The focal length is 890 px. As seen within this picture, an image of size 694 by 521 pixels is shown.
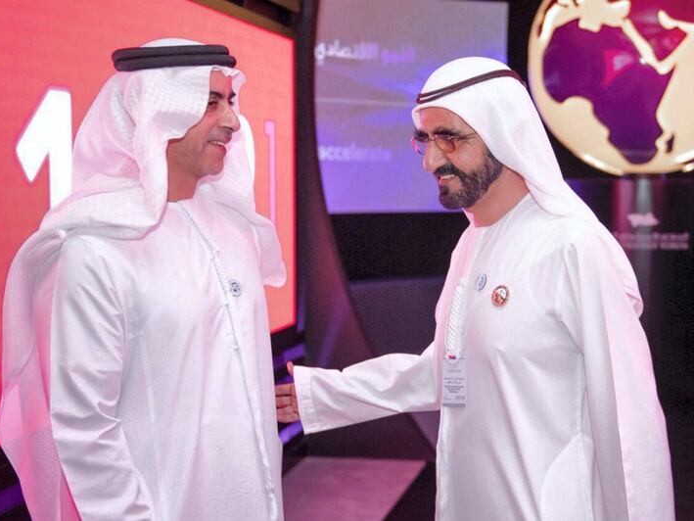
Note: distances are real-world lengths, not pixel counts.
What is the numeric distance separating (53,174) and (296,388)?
3.44 feet

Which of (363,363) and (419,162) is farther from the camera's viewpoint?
(419,162)

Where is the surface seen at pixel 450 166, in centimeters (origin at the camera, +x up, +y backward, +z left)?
(25, -243, -28)

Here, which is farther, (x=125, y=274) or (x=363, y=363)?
(x=363, y=363)

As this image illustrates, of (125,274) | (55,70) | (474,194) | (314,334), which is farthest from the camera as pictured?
(314,334)

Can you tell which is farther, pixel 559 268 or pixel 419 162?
pixel 419 162

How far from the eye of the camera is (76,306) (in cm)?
195

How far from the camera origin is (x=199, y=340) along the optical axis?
2151 millimetres

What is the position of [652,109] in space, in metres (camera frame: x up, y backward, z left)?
(1.00, -5.98, -2.03)

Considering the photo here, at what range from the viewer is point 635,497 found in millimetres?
2041

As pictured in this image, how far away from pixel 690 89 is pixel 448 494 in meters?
4.39

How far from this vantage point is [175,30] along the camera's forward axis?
3.80 metres

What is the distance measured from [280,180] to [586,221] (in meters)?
3.16

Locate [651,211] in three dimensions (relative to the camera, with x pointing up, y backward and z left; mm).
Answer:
(334, -6074, -2055)

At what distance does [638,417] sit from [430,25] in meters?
4.31

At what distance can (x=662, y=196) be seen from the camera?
238 inches

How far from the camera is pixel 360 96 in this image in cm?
576

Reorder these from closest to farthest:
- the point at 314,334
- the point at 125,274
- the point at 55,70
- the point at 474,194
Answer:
the point at 125,274
the point at 474,194
the point at 55,70
the point at 314,334

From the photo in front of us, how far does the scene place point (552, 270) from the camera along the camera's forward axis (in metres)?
2.20

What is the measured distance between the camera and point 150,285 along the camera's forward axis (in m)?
2.08

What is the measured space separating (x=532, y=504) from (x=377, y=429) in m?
3.49

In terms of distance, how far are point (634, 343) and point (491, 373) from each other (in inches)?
13.9

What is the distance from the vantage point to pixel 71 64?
118 inches
